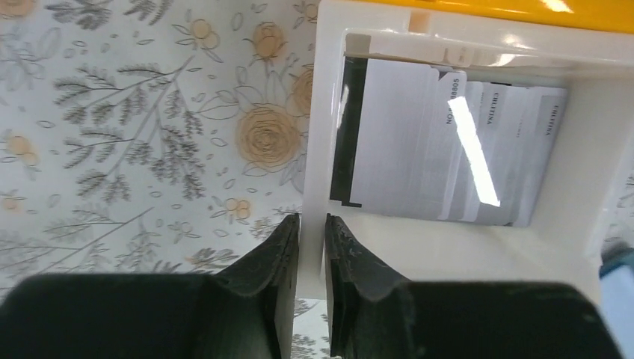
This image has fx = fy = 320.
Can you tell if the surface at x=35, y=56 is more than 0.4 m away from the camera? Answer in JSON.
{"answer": false}

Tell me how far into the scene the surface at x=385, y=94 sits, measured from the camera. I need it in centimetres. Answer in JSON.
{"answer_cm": 18.0}

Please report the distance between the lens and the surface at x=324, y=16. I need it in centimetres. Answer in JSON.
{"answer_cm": 11.1}

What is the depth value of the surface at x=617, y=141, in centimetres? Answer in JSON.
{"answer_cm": 16.5}

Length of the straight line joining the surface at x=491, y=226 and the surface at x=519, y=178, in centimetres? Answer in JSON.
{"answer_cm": 3.6}

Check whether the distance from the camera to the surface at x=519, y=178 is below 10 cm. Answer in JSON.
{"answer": false}

